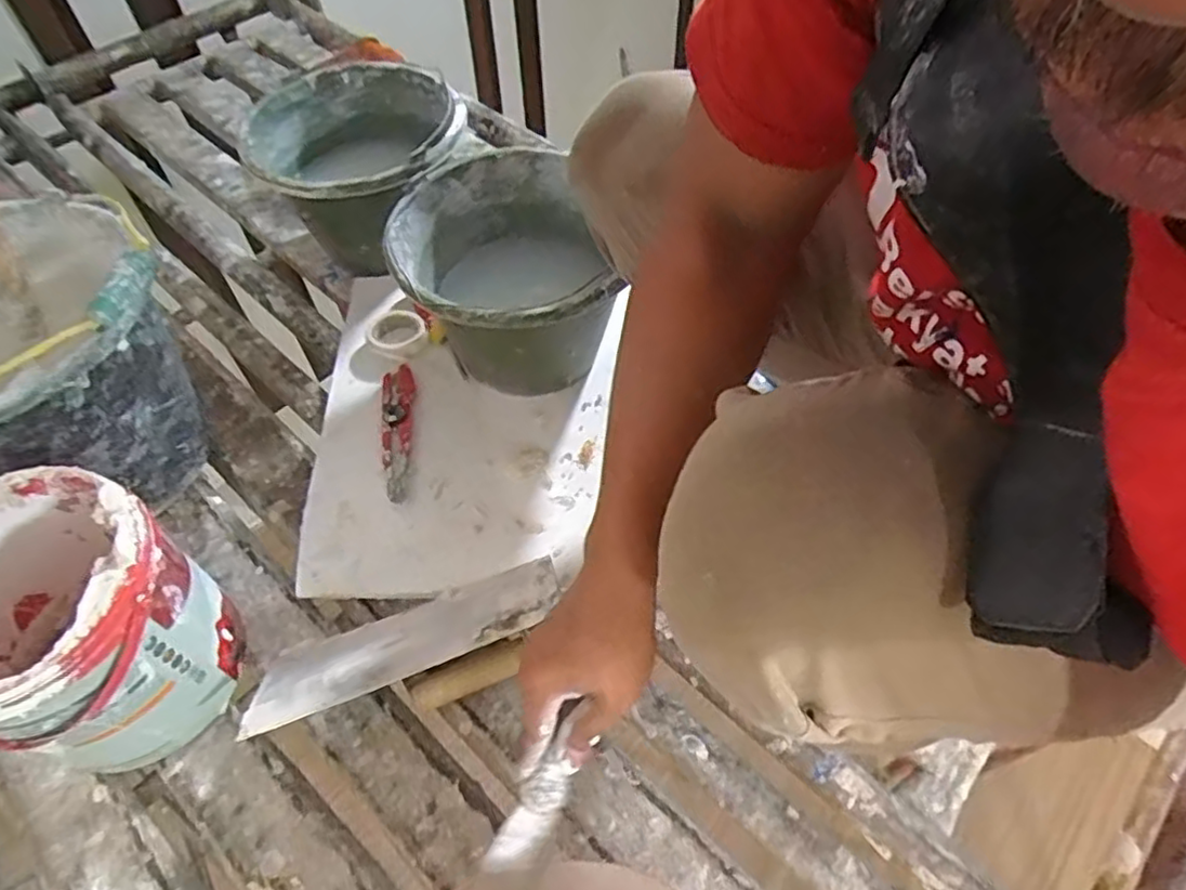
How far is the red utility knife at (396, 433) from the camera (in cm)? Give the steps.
Opposite edges: (400, 364), (397, 503)
Real size parallel to the image plane ≈ 14.7 cm
Apparent size = sqrt((400 - 397)^2 + (503 - 364)^2) = 139 px
Focal length ≈ 700 px
Depth = focal length * real size / apparent size = 700 * 14.7 / 139 = 74.0 cm
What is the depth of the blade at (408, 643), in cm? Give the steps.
Opposite edges: (249, 702), (571, 578)
Real size parallel to the image plane ≈ 29.2 cm
Apparent size = sqrt((571 - 249)^2 + (702 - 578)^2) = 345 px
Depth = focal length * real size / apparent size = 700 * 29.2 / 345 = 59.2 cm
